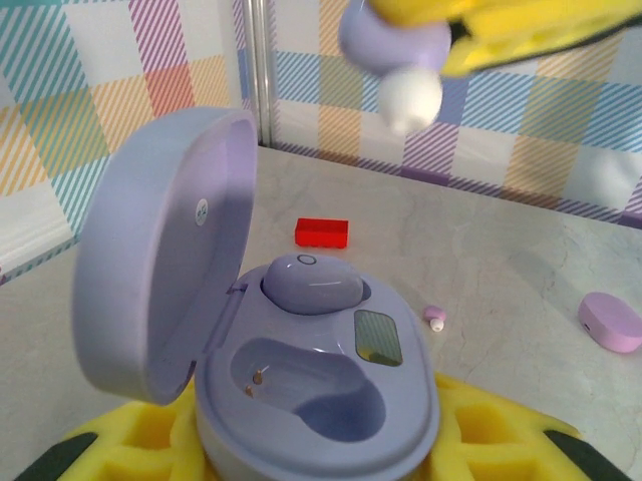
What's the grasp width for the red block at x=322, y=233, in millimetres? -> ~36 millimetres
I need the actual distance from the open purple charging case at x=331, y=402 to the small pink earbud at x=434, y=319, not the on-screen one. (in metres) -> ~0.331 metres
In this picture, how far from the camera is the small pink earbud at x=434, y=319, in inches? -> ~14.7 inches
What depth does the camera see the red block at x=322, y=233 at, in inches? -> ~18.7 inches
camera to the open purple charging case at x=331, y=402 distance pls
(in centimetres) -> ~6.5 centimetres
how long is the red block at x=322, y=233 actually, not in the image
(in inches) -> ~2.5 inches
